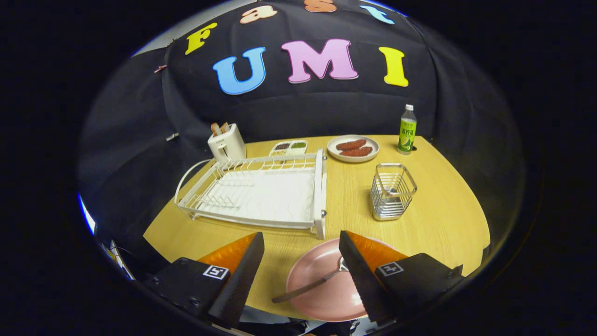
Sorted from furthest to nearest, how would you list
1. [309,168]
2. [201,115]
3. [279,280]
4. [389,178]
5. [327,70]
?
[201,115]
[327,70]
[309,168]
[389,178]
[279,280]

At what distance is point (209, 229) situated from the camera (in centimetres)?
33.6

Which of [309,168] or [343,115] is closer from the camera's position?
[309,168]

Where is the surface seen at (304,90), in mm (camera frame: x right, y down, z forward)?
(9, -462, 634)

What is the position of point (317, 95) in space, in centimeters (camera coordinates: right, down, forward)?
(7.4, -43.6, 64.7)

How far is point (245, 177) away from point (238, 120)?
17.97 inches

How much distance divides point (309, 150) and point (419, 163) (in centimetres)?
44.1

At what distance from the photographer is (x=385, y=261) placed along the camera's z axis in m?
0.077

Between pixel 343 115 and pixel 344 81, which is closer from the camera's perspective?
pixel 344 81

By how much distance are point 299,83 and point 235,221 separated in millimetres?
705

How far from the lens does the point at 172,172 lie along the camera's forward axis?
29.57 inches

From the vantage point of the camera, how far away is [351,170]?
0.470 m

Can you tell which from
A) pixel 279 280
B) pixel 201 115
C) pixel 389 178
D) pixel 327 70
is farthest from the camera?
pixel 201 115

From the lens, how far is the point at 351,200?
1.196 feet

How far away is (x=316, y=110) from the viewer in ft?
2.288

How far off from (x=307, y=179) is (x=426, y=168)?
42.0cm

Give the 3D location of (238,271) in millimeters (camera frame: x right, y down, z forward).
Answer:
(-41, 71, 71)

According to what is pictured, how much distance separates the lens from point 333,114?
2.307 feet

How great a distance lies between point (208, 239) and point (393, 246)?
17.07 inches

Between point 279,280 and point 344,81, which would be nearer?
point 279,280

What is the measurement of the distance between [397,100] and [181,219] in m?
1.144

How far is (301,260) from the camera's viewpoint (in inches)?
8.48

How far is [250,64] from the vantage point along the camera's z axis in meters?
0.537
